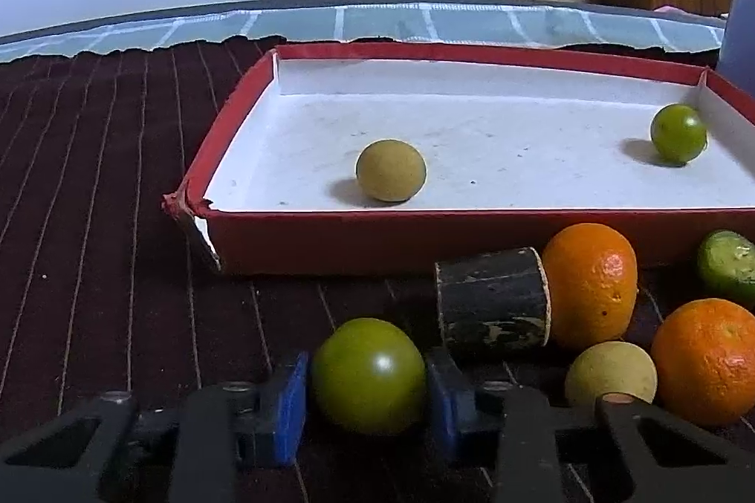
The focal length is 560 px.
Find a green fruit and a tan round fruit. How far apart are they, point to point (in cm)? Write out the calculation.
Green fruit: pixel (369, 371), depth ≈ 13.4 cm
Tan round fruit: pixel (604, 368), depth ≈ 14.9 cm
Offset across the image ≈ 6.9 cm
Depth offset = 14.9 − 13.4 = 1.5 cm
Straight-line distance = √(offset across the image² + depth offset²) = √(6.9² + 1.5²) = 7.1 cm
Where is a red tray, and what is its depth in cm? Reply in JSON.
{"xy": [534, 143], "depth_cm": 30.3}
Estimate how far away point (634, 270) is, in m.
0.168
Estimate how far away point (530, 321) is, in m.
0.162
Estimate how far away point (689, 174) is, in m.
0.276
